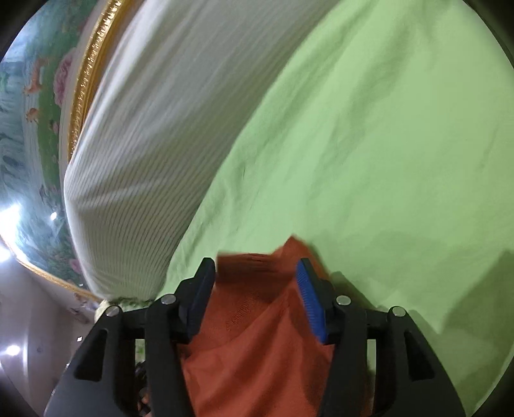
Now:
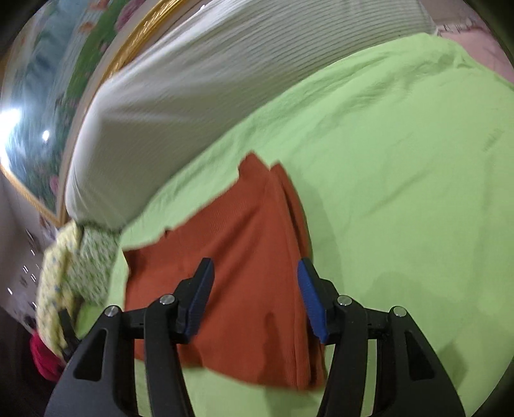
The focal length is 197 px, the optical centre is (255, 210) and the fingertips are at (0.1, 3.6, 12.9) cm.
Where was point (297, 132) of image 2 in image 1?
[304, 151]
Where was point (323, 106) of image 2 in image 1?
[324, 101]
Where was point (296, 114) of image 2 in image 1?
[292, 125]
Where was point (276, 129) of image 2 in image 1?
[272, 156]
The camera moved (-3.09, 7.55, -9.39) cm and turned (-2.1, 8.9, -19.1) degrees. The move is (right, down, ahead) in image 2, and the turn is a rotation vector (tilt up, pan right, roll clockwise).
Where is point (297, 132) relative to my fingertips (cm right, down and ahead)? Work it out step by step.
Same point in image 1: (304, 151)
Lens distortion: too large to triangulate
Estimated depth ≈ 28.0 cm
Right of the camera ≈ 6.4 cm
Down from the camera ≈ -11.9 cm
From the fingertips = (right, down, depth) - fingertips = (6.4, -11.9, 28.0) - (0.1, 3.6, 12.9) = (6.3, -15.5, 15.1) cm
Between the fingers? no
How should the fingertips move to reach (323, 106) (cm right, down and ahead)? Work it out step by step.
Same point in image 1: (324, 101)
Lens distortion: too large to triangulate
Estimated depth ≈ 26.2 cm
Right of the camera ≈ 10.6 cm
Down from the camera ≈ -16.2 cm
From the fingertips = (right, down, depth) - fingertips = (10.6, -16.2, 26.2) - (0.1, 3.6, 12.9) = (10.5, -19.8, 13.3) cm
Between the fingers? no
